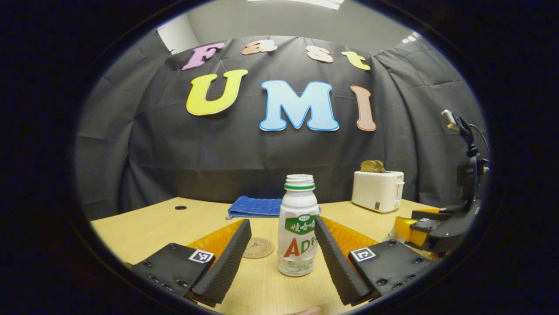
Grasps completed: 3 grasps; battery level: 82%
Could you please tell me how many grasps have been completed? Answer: 3 grasps
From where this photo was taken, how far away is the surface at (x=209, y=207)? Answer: 54.5 centimetres.
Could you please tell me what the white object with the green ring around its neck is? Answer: A plastic bottle
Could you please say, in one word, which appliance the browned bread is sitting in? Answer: Toaster
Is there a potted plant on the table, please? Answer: No, there is no potted plant on the table.
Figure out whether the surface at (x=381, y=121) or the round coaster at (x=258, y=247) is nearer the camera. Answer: The round coaster at (x=258, y=247).
